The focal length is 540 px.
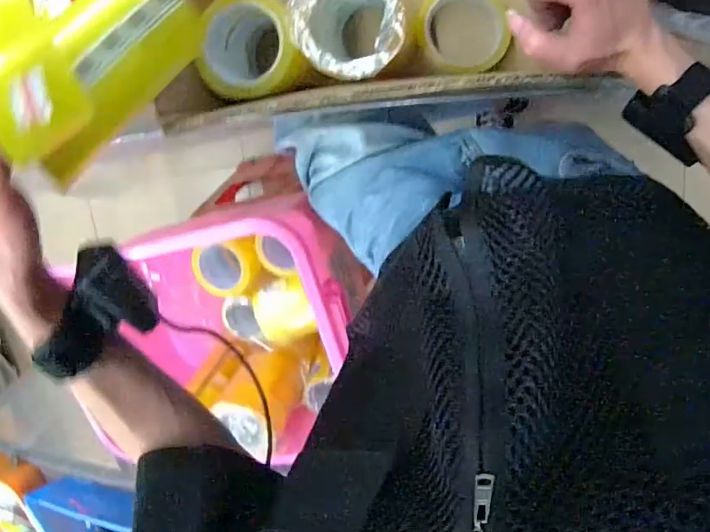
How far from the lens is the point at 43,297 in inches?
10.62

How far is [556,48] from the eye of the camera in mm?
289

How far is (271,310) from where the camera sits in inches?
31.93

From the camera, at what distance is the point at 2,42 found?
0.595 feet

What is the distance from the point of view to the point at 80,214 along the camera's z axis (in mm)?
1593

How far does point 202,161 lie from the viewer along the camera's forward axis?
1.38 meters

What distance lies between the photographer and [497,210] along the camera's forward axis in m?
0.32

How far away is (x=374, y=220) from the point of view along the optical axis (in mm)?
567

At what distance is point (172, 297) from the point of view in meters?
1.03
